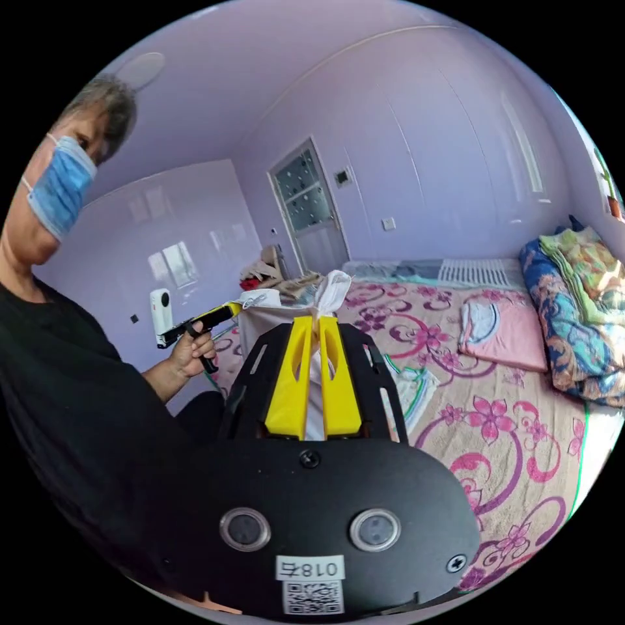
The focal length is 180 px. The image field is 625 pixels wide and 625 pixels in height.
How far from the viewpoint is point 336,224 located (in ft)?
6.136

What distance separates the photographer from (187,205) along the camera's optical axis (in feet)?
6.991

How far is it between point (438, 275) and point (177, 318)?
10.386 feet

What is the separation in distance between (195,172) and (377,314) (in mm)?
3480

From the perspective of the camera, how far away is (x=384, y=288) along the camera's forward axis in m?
1.075

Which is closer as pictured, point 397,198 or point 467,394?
point 467,394

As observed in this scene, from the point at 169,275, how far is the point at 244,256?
1287mm

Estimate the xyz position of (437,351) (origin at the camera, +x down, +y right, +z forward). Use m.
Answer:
(0.105, 0.402, 0.510)

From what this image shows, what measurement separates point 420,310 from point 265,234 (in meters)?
2.822

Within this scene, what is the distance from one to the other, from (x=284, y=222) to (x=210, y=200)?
1.395 m

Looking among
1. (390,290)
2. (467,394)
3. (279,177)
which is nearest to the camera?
(467,394)

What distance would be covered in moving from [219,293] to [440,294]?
2.936 m

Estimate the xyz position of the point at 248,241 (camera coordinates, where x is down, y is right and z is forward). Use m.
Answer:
(-1.364, -1.153, 2.954)

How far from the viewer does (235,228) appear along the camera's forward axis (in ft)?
9.053

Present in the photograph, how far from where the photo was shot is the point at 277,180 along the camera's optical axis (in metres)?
2.067

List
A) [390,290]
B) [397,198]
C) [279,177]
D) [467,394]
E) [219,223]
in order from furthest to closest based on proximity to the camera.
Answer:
[219,223], [279,177], [397,198], [390,290], [467,394]

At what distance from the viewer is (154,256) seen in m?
1.957

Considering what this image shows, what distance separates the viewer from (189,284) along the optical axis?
94.27 inches

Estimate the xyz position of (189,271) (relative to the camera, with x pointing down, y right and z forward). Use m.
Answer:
(-0.712, -1.897, 2.366)

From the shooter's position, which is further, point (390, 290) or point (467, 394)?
point (390, 290)

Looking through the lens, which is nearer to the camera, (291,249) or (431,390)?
(431,390)

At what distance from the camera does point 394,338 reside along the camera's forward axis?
64.4cm

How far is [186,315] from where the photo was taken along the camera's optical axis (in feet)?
7.938
